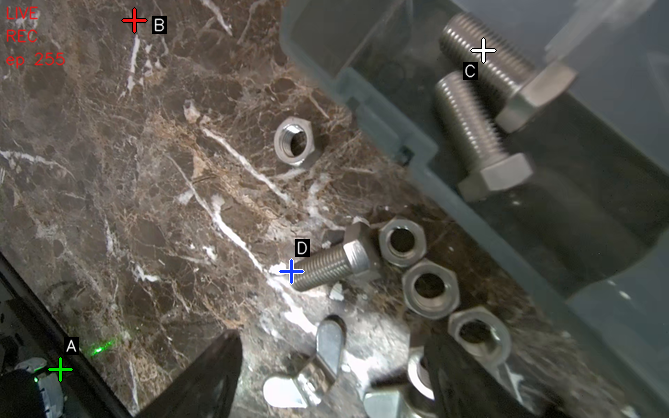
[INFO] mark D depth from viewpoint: 13 centimetres
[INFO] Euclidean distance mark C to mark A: 38 centimetres
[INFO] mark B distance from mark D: 22 centimetres
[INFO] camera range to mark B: 18 centimetres
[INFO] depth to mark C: 9 centimetres
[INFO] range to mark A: 21 centimetres
